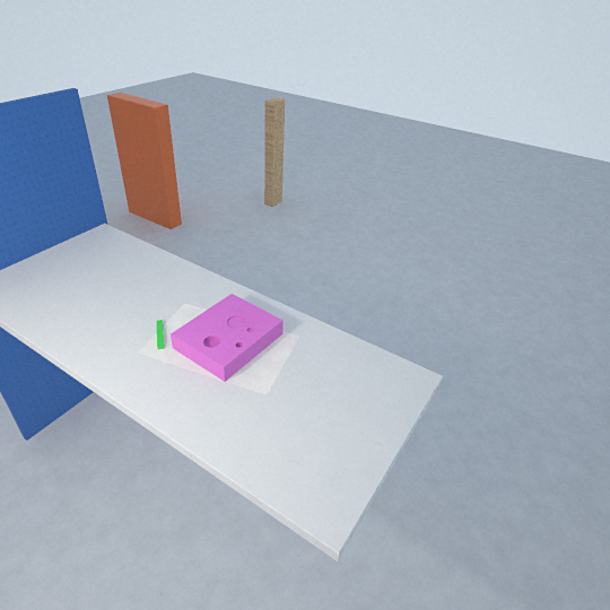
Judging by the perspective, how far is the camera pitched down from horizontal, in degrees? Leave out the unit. 38
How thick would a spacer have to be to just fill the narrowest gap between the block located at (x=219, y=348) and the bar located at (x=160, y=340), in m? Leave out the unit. 0.02
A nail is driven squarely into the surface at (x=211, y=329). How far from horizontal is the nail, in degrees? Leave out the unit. 90
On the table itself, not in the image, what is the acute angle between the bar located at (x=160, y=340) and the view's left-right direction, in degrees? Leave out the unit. 75
